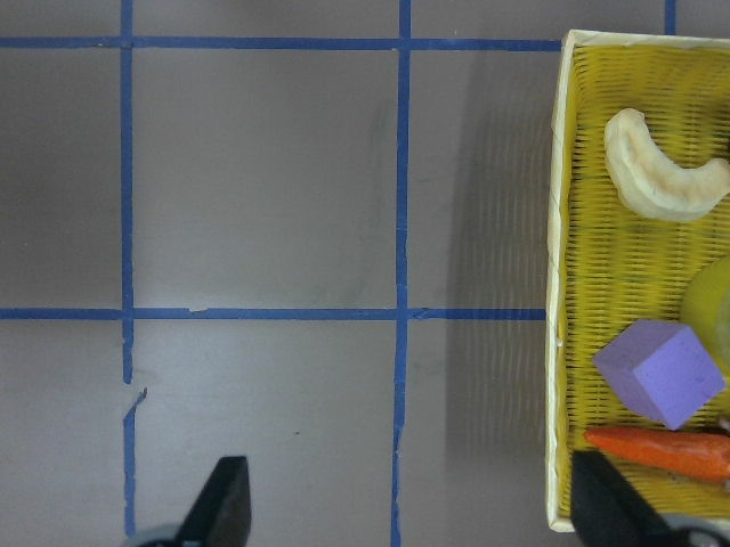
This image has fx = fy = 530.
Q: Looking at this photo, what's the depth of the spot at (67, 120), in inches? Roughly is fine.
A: Approximately 18 inches
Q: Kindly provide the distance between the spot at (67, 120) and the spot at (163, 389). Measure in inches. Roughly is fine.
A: Approximately 10 inches
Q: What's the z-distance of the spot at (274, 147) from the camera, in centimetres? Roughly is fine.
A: Approximately 47 centimetres
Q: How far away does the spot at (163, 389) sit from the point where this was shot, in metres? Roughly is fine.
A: Approximately 0.48 metres
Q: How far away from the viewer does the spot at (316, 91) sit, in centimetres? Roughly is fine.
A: Approximately 46 centimetres
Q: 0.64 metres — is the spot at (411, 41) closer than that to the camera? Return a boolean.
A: True
